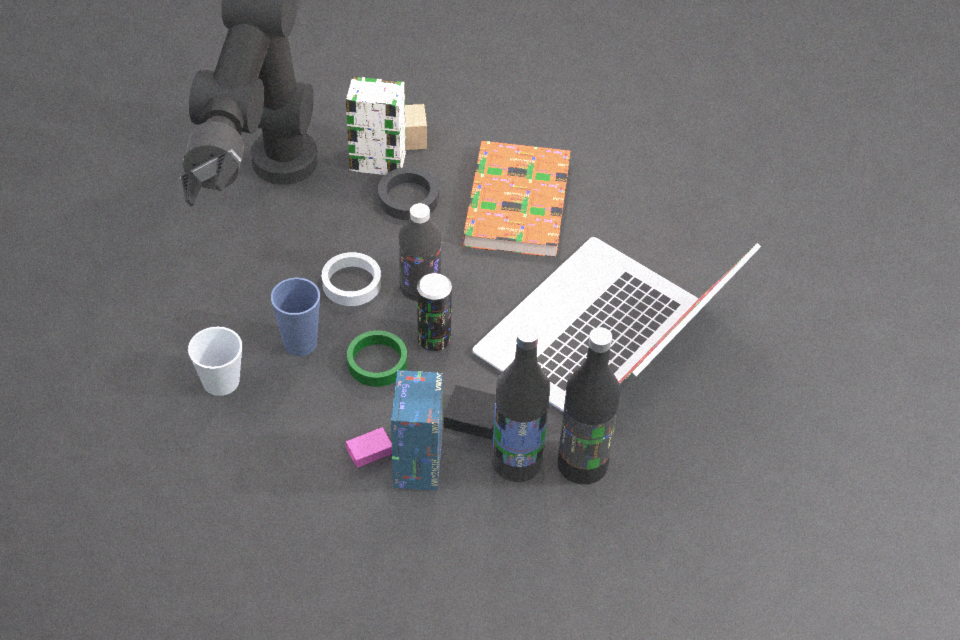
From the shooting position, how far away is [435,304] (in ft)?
7.417

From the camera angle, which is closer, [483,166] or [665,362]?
[665,362]

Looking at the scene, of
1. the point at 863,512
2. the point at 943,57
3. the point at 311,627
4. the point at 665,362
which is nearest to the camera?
the point at 311,627

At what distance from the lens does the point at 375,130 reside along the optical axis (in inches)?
99.39

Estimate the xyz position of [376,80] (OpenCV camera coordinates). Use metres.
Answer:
(-0.175, -0.405, 2.513)

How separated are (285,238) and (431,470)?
564mm

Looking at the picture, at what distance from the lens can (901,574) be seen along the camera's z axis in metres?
2.116

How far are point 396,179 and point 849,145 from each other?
823 millimetres

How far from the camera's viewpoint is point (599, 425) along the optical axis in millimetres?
2087

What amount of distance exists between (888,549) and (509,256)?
2.545ft

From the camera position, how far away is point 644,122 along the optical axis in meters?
2.709

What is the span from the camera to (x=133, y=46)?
280.6cm

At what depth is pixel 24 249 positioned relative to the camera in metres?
2.468

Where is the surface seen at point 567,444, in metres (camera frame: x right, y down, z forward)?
(0.126, 0.180, 2.146)

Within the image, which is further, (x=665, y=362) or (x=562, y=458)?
(x=665, y=362)

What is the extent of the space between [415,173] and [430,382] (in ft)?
1.921

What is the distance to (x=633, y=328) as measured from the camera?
2378mm
